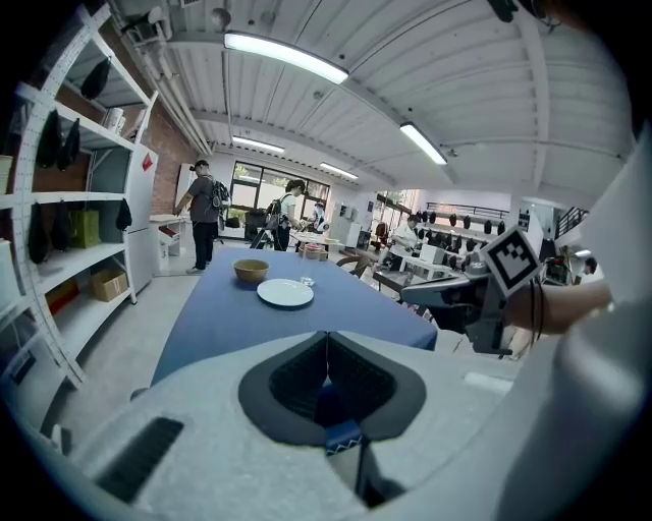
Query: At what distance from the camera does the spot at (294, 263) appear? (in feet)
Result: around 2.4 feet
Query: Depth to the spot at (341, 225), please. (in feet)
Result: around 18.9 feet
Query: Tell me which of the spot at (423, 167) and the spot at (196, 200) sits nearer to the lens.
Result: the spot at (196, 200)
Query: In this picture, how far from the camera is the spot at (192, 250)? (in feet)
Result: around 8.8 feet
